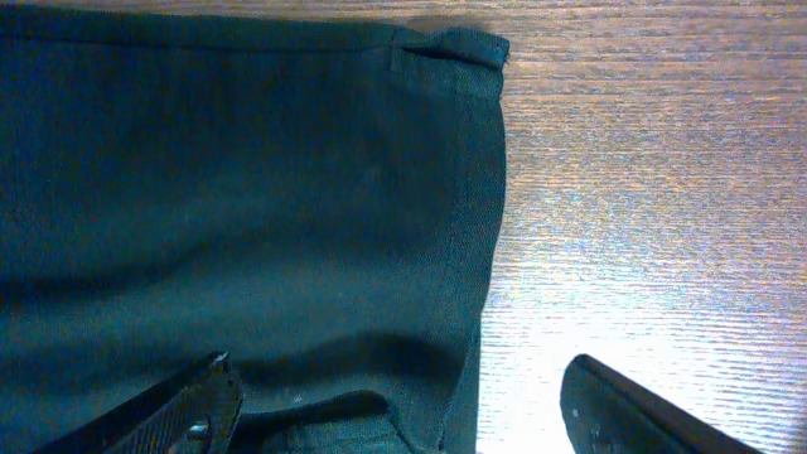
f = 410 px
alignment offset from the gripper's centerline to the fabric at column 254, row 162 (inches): left by 2.3 / up by 1.0
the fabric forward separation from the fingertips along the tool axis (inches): 3.5
